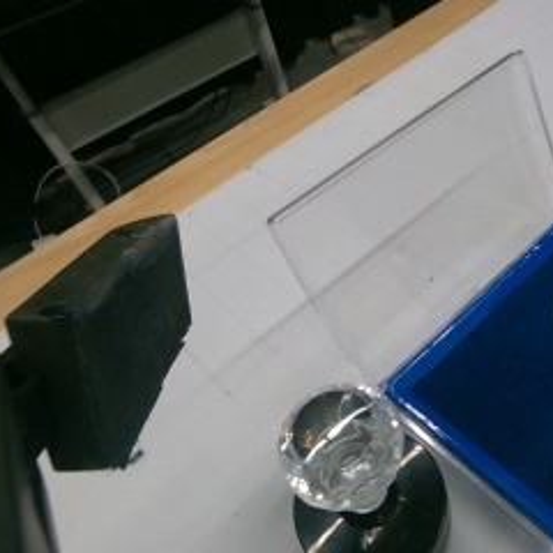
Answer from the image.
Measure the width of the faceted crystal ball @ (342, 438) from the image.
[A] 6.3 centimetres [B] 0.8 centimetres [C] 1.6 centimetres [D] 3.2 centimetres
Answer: D
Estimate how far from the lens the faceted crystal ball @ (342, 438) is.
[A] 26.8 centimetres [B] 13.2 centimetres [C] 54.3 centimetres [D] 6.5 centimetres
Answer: B
